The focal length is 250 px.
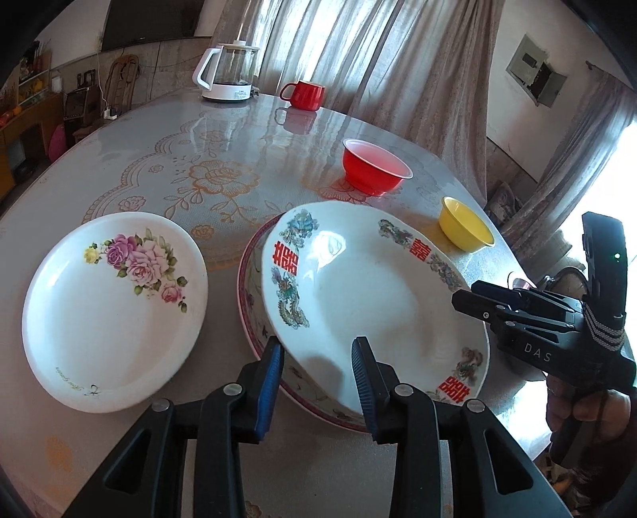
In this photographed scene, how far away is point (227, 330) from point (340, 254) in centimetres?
10.8

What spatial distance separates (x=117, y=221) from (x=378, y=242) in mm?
232

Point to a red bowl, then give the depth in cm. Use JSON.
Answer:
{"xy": [374, 171], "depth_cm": 29.3}

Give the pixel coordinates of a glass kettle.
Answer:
(229, 74)

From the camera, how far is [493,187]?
205.2 cm

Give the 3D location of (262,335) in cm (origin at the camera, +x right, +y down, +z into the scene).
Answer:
(-2.8, 2.9, 12.1)

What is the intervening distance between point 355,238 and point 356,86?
177.1cm

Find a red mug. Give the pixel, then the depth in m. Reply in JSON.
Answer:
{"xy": [305, 95], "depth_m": 0.536}

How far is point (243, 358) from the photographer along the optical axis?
14.7 centimetres

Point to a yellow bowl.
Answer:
(466,223)

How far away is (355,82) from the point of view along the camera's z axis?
1320mm

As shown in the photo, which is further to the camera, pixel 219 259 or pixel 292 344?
pixel 219 259

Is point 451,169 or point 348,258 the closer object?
point 348,258

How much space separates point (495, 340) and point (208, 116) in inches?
24.09

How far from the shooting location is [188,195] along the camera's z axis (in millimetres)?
221

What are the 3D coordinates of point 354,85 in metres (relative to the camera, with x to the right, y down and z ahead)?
(0.273, -1.379, 1.339)

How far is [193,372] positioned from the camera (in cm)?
12.8

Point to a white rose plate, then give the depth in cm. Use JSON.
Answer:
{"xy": [116, 307], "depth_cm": 12.7}

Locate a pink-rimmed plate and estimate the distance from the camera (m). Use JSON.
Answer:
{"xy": [255, 303], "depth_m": 0.127}

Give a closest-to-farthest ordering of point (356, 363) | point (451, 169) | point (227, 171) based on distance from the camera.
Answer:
point (356, 363), point (227, 171), point (451, 169)

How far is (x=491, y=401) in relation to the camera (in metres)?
0.180

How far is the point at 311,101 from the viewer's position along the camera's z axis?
552mm

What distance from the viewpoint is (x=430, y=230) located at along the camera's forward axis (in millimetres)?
335
